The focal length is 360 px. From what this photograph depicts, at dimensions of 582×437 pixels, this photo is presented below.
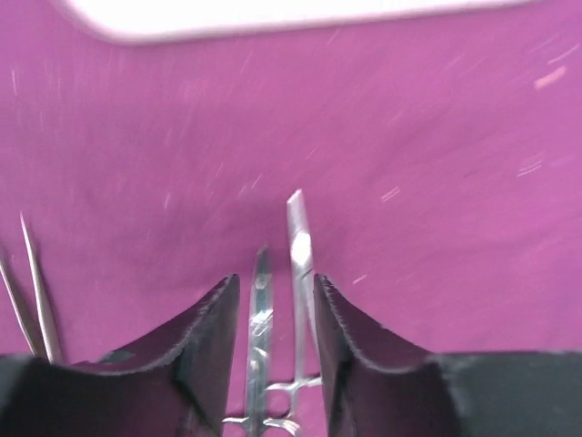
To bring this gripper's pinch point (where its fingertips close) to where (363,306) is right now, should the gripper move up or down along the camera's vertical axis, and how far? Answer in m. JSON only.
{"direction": "down", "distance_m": 0.024}

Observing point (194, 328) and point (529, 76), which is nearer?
point (194, 328)

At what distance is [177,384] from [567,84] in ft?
0.74

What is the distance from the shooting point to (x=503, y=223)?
7.86 inches

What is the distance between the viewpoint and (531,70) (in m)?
0.18

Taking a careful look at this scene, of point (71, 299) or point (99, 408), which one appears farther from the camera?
point (71, 299)

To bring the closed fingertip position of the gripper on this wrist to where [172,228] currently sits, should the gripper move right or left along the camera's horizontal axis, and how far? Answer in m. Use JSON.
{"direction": "left", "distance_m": 0.056}

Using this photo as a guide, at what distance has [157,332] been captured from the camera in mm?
88

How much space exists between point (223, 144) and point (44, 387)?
5.86 inches

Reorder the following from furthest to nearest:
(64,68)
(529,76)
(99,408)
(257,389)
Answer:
1. (257,389)
2. (529,76)
3. (64,68)
4. (99,408)

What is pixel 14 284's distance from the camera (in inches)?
7.08

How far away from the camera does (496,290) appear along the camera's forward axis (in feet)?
0.69

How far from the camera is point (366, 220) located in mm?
191

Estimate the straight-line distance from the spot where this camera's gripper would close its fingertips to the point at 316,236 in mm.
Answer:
49

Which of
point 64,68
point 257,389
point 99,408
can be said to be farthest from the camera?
point 257,389

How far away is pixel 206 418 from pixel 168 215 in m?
0.11

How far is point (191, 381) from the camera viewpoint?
0.247 feet

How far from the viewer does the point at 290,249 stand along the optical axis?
0.19 m

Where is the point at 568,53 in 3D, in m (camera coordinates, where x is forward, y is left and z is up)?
(0.180, -0.140, 0.086)

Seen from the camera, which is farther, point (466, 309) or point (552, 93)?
point (466, 309)

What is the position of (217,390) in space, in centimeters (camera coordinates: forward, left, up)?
(10.2, 2.3, -4.9)

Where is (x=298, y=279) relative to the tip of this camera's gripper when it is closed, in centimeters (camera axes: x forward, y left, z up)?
(4.6, -0.9, -0.7)

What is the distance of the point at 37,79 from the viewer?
0.16m

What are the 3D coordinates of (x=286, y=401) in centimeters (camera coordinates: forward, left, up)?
(21.4, 0.6, -10.9)

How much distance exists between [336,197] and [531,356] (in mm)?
154

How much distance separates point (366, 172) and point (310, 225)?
0.04 metres

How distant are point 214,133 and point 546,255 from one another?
0.660 ft
